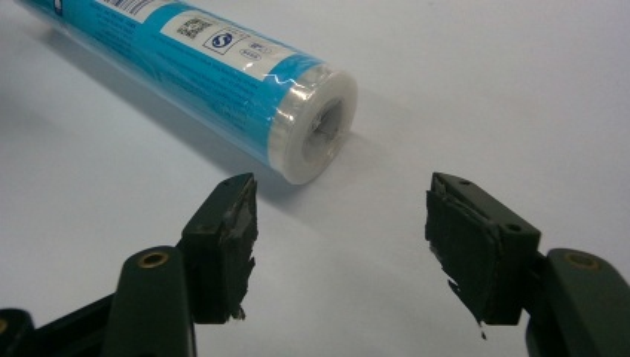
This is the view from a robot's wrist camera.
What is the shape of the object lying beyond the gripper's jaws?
The object is cylindrical, with a round hollow opening at its visible end.

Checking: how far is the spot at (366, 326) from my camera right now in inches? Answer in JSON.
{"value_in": 5.8}

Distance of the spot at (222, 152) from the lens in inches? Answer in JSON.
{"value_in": 7.9}

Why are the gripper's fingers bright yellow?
The gripper's fingers are not bright yellow; they are dark, nearly black.

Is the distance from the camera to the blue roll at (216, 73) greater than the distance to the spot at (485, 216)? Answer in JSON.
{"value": true}

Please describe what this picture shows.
The picture shows two dark gripper jaws held open above a plain pale surface, on which lies a roll in clear wrapping with a blue and white printed label.

